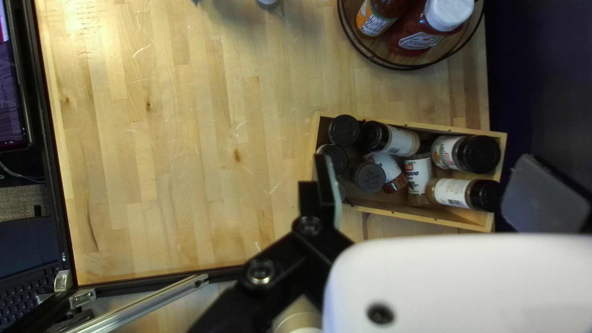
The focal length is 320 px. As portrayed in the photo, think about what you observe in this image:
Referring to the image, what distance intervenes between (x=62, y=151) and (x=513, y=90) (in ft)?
3.028

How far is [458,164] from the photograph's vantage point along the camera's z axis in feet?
1.562

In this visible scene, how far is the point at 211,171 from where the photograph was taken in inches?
22.56

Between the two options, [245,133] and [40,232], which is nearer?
[245,133]

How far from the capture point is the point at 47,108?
1.808 feet

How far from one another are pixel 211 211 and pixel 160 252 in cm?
11.7

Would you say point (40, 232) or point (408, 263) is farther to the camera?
point (40, 232)

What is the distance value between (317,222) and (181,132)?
0.496m

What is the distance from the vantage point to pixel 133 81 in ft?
1.820

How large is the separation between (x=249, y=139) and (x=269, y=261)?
0.476 metres

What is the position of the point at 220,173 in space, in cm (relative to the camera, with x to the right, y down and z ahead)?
(-12.2, 2.1, 57.4)

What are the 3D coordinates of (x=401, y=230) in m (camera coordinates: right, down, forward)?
(0.207, 0.128, 0.596)

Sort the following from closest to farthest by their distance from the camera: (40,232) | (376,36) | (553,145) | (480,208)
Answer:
(480,208), (376,36), (553,145), (40,232)

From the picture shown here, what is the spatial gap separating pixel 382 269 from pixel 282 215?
20.04 inches

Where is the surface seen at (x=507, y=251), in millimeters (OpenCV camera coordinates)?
(58, 24, 85)

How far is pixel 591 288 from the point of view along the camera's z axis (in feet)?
0.231

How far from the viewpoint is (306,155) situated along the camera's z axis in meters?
0.561

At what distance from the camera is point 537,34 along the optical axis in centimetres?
65.7

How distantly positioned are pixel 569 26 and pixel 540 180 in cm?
66.8

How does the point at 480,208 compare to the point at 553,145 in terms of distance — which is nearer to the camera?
the point at 480,208

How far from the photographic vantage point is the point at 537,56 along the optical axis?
0.661 meters

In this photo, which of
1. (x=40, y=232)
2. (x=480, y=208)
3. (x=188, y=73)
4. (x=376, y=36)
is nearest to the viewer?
(x=480, y=208)

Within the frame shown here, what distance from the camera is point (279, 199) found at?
583 millimetres
